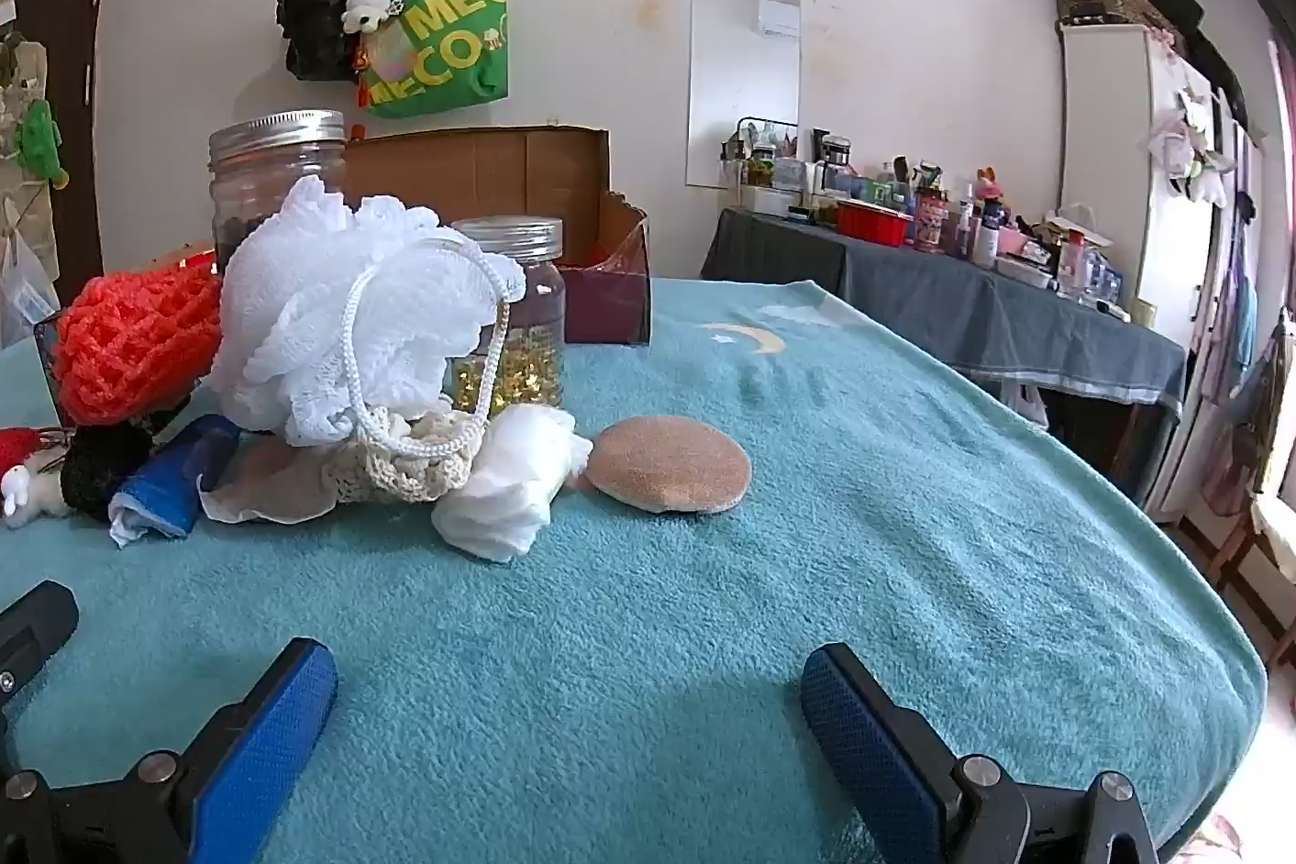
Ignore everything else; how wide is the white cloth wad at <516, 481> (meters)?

I'd estimate 0.023 meters.

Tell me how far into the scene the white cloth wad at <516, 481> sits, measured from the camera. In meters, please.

About 0.142 meters from the camera.

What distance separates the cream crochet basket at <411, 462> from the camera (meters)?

0.135 meters.

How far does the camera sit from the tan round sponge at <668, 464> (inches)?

It's roughly 6.6 inches from the lens.

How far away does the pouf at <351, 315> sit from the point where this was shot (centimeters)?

It's roughly 12.0 centimeters from the lens.

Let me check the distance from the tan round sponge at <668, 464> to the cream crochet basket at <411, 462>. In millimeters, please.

Looks like 76 millimeters.

